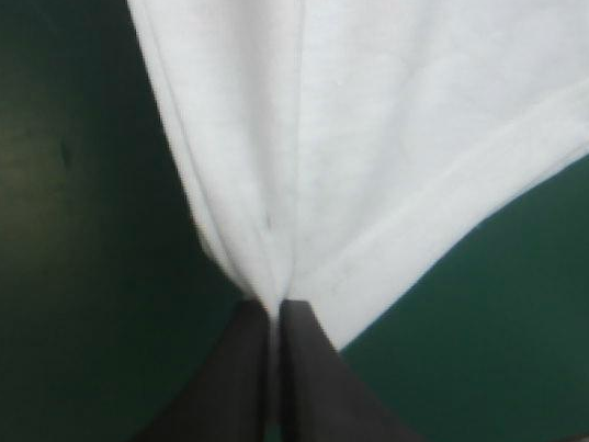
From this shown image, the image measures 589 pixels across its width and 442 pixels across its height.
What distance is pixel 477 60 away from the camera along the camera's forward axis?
0.188 metres

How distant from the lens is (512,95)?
0.638 feet

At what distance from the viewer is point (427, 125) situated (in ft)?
0.621

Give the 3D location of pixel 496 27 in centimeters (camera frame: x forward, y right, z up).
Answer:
(18.6, 6.8, 6.6)

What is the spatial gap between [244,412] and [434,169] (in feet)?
0.456

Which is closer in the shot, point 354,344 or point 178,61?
point 178,61

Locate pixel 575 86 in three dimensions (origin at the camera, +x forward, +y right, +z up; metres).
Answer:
(0.195, 0.099, 0.048)

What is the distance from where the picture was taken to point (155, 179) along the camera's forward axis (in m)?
0.185

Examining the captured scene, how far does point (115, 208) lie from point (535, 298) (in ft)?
0.522

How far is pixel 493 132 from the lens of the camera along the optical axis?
0.196 m

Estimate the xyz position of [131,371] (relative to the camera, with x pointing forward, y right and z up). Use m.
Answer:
(0.206, -0.062, -0.057)

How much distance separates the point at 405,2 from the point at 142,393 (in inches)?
6.65

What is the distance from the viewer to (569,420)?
0.231m

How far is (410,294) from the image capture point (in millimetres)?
207

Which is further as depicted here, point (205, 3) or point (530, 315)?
point (530, 315)

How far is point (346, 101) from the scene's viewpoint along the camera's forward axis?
0.582 feet

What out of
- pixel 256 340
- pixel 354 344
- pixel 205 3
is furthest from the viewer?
pixel 354 344

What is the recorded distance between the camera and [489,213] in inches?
7.87

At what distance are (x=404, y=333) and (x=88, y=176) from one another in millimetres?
130

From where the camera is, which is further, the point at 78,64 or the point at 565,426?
the point at 565,426

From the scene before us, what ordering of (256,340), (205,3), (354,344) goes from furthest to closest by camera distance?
(354,344) → (205,3) → (256,340)

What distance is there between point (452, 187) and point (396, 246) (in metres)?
0.029

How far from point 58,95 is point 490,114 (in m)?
0.148
